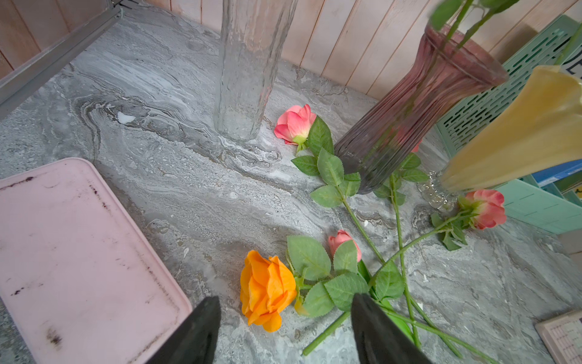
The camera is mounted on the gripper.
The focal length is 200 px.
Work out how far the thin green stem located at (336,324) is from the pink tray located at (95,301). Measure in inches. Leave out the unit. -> 8.9
